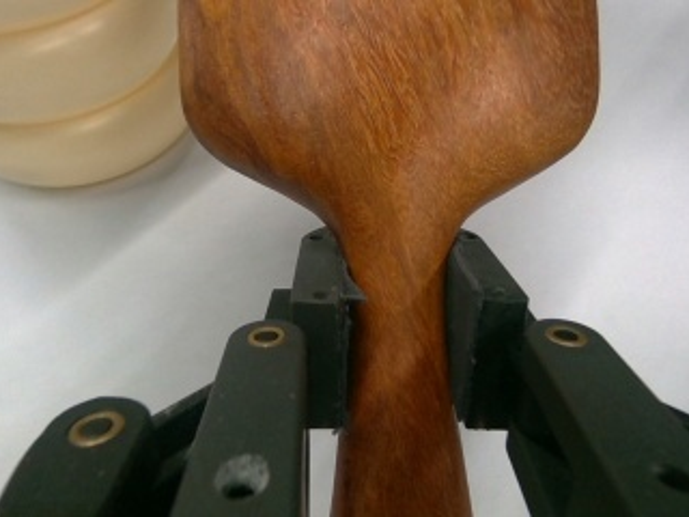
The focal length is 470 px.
From the camera, how far is the spot at 580,214 (centimetres)?
=> 18.9
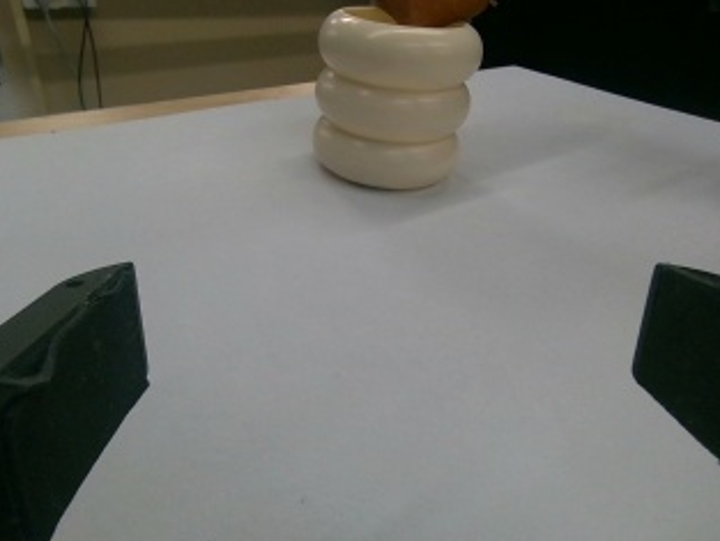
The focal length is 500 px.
From the camera, how far is the spot at 208,235 (centimetres)?
=> 26.7
